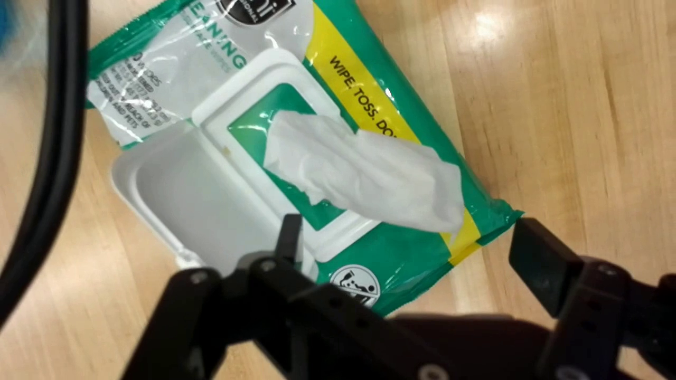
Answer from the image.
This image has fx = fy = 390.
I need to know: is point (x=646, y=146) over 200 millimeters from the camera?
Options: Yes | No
Yes

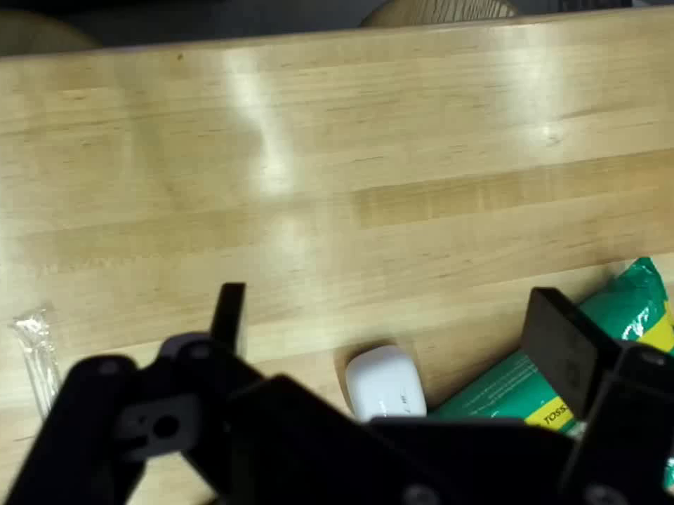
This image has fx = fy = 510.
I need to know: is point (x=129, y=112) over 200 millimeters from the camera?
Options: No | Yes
Yes

